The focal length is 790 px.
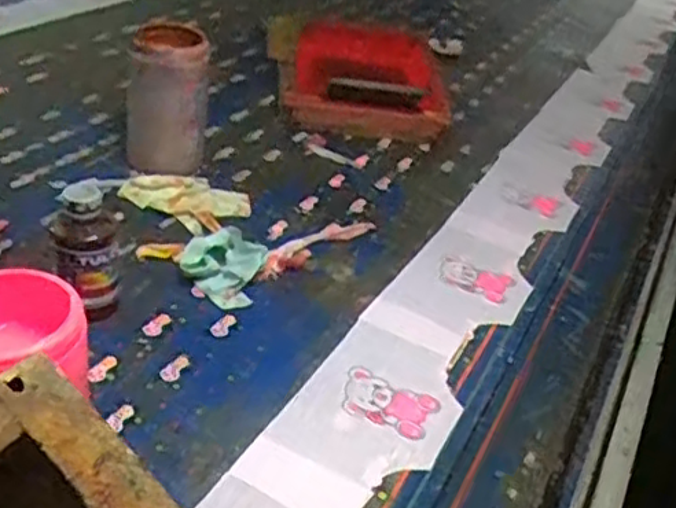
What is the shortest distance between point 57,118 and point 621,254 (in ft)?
2.657

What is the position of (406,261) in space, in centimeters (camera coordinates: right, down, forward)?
(8.1, 0.9, 93.9)

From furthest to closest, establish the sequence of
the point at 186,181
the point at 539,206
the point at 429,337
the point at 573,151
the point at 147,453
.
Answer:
1. the point at 573,151
2. the point at 539,206
3. the point at 186,181
4. the point at 429,337
5. the point at 147,453

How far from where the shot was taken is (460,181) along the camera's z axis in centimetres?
121.5

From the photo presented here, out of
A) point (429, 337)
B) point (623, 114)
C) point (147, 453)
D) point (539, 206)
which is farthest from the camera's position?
point (623, 114)

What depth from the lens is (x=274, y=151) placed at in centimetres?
113.9

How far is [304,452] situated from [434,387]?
0.517ft

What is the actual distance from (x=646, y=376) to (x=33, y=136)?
827 millimetres

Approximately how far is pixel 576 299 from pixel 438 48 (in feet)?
2.735

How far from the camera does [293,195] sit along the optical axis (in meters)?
1.025

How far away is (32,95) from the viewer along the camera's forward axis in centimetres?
115.7

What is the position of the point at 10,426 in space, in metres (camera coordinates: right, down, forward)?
(-0.108, 0.057, 0.258)

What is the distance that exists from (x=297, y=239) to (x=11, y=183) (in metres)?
0.367

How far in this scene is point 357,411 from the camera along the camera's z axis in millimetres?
710

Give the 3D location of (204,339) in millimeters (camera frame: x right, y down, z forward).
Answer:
(-129, 83, 757)

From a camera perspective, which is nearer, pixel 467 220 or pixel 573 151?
pixel 467 220

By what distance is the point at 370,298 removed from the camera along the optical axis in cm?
85.2

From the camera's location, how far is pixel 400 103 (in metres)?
1.206

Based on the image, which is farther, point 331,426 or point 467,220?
point 467,220

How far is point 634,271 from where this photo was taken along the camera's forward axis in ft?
3.557

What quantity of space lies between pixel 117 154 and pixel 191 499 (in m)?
0.576

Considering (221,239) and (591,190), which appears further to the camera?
(591,190)

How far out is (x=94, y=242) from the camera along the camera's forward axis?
0.731m
